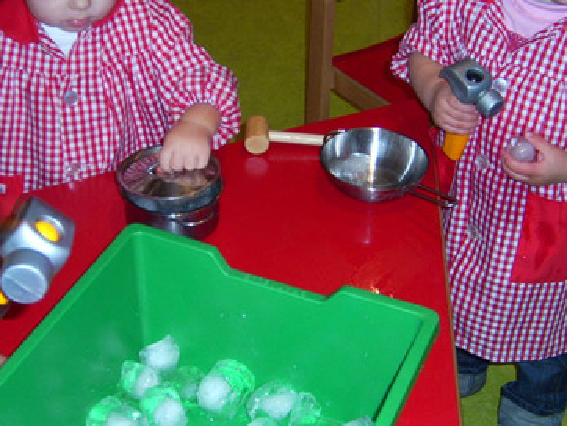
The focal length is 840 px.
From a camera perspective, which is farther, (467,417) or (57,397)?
(467,417)

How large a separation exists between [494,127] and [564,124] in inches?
4.1

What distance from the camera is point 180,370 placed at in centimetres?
104

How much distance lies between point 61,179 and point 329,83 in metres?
0.68

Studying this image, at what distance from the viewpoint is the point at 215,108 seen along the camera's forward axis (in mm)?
1311

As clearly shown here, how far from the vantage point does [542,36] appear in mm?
1211

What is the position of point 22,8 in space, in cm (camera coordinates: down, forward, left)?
(-31, 126, 39)

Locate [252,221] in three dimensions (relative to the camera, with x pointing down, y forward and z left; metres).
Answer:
(0.01, 1.14, 0.04)

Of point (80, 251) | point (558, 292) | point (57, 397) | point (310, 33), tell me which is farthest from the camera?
point (310, 33)

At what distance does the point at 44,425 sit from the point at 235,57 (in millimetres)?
2140

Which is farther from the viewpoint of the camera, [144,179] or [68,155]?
[68,155]

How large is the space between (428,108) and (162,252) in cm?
51

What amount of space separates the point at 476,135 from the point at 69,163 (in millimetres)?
661

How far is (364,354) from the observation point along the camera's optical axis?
95 centimetres

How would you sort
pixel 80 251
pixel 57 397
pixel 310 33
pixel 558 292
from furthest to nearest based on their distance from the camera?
pixel 310 33
pixel 558 292
pixel 80 251
pixel 57 397

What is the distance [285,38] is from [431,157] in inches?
73.2

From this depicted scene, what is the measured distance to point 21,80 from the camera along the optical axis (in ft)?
4.34

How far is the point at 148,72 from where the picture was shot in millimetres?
1364

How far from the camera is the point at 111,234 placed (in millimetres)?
1118

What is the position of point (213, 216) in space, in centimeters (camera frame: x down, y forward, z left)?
(0, 109, 9)

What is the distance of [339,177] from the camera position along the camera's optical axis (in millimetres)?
1163

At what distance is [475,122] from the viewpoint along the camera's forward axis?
3.96 feet
